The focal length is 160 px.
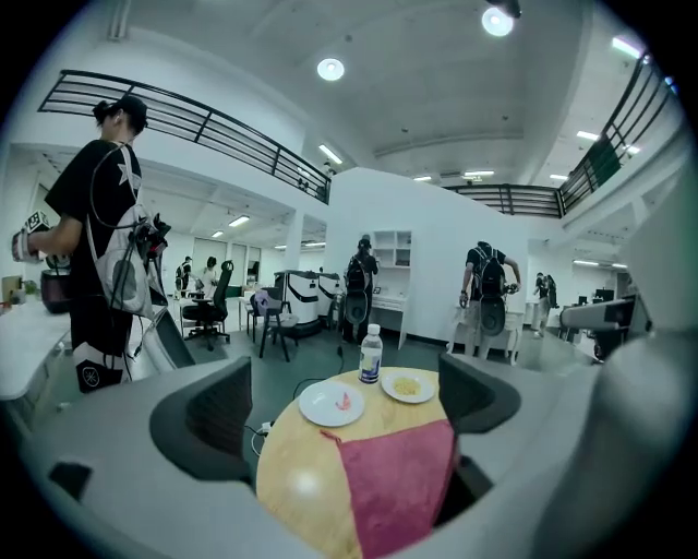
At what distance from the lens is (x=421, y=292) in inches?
104.37

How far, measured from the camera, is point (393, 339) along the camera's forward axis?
281.7 cm

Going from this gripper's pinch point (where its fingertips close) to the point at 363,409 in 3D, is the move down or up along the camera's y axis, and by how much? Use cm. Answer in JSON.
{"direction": "down", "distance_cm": 25.9}

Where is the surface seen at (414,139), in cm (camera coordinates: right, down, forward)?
(224.5, -462.2, 426.0)

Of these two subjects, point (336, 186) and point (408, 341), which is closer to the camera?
point (408, 341)

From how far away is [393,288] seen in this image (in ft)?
9.603

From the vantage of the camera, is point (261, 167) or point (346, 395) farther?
point (261, 167)

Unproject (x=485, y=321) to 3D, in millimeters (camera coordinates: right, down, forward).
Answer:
(1589, 501, 1523)

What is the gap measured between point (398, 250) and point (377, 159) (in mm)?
4910

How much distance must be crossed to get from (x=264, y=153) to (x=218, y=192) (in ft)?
3.716

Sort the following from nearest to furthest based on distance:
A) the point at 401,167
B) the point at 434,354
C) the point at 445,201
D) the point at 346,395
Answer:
1. the point at 346,395
2. the point at 434,354
3. the point at 445,201
4. the point at 401,167

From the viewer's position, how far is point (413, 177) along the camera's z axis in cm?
544.6

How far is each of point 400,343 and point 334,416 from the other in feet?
7.859

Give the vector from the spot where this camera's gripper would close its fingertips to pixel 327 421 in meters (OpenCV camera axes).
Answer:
(-0.049, 0.250, 0.169)

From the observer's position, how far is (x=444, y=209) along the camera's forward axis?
246.2 centimetres

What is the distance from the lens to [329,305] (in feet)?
10.128

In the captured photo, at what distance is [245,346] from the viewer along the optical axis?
76.91 inches

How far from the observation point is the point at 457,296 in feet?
7.660

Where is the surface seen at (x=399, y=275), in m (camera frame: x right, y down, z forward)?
(0.940, -0.042, 2.871)

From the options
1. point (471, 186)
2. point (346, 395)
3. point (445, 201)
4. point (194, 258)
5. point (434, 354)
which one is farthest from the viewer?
point (194, 258)

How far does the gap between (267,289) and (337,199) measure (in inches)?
105.93

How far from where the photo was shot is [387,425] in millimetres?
279

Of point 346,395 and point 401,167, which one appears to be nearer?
point 346,395

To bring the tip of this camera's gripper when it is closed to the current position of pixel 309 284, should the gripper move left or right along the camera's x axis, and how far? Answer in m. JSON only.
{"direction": "left", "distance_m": 0.629}

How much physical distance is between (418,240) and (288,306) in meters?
2.359

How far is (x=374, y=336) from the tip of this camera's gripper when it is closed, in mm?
346

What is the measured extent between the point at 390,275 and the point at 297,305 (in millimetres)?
1720
